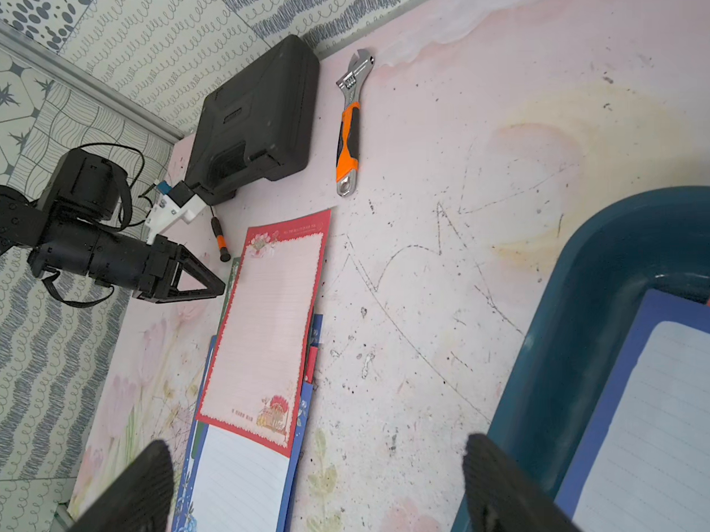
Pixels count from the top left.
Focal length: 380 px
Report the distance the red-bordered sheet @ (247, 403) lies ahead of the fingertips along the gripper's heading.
around 0.254 m

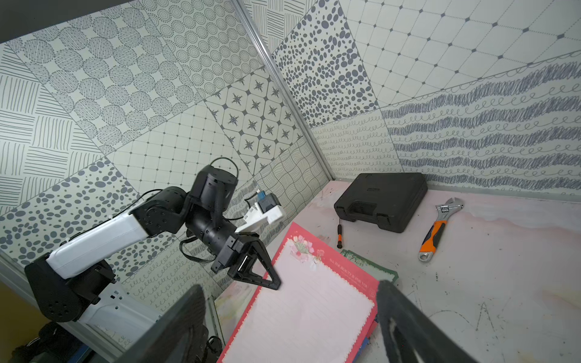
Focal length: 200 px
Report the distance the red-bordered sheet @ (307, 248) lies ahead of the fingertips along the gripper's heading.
around 0.194 m

